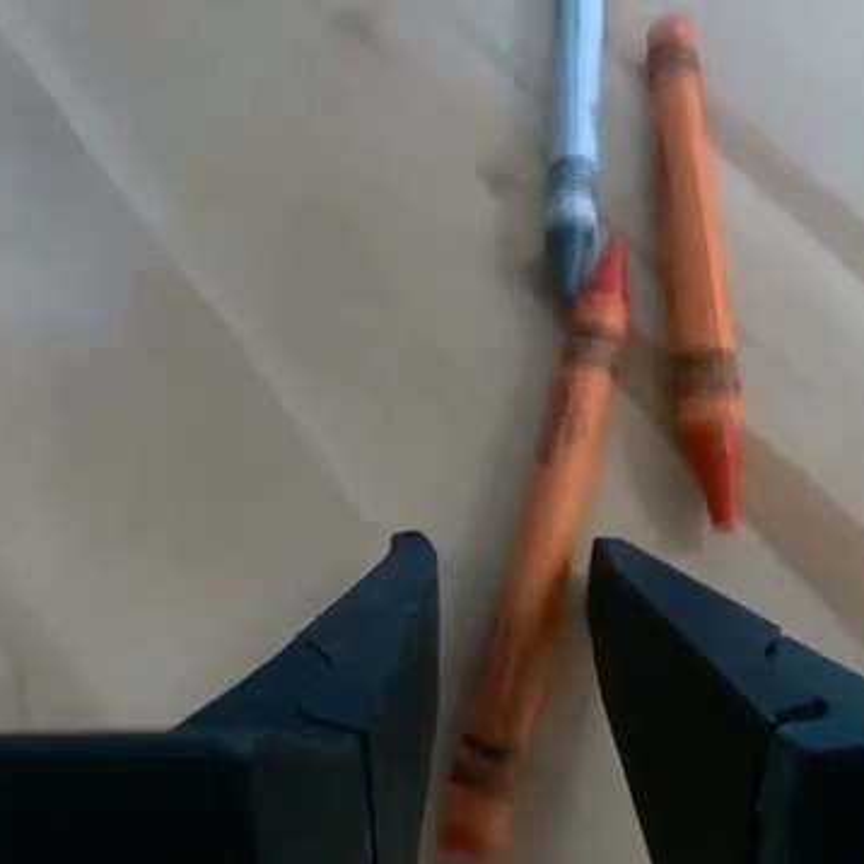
(1) In pixel coordinates where y counts downward from the top row, which of the grey crayon near (578, 133) or the orange crayon near (520, 650) has the smaller y value?
Solution: the grey crayon
(2) Reading the image line by line, starting at the top like a page of text, which of the grey crayon near (578, 133) or the orange crayon near (520, 650) comes later?
Solution: the orange crayon
